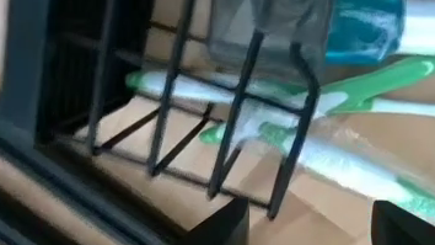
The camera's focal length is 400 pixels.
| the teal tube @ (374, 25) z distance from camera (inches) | 6 |
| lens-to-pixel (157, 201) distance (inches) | 9 |
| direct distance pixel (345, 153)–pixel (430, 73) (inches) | 2 |
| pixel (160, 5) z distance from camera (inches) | 8 |
